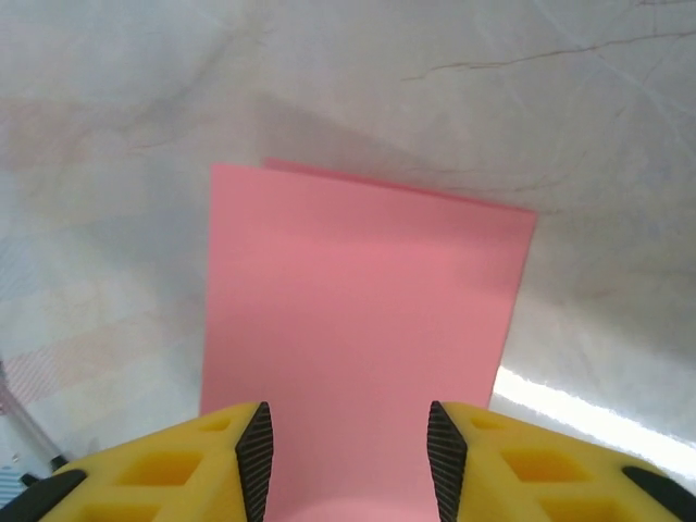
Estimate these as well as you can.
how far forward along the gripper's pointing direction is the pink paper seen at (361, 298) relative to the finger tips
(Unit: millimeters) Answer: 62 mm.
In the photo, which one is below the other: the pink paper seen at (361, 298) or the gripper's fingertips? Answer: The gripper's fingertips.
